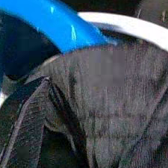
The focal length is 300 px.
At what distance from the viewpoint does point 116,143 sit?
93 mm

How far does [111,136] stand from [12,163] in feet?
0.100

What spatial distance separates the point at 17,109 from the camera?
9.2cm

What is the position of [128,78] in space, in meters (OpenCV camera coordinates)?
(0.015, -0.002, 0.098)

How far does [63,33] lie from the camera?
0.554ft

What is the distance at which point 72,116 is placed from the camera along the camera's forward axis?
0.108m

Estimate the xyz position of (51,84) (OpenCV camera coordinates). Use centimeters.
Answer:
(-1.2, 0.0, 11.4)

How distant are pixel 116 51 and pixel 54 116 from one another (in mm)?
32

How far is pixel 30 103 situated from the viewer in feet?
0.315

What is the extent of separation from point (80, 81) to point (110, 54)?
1.4 centimetres

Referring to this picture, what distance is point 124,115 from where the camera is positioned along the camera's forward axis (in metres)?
0.094

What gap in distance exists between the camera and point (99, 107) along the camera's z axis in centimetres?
9.9

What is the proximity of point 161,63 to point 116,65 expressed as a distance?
0.049ft

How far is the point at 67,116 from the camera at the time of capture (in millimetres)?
110

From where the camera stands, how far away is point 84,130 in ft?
0.334

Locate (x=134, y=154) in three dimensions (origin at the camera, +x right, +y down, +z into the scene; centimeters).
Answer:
(1.5, 2.0, 8.8)
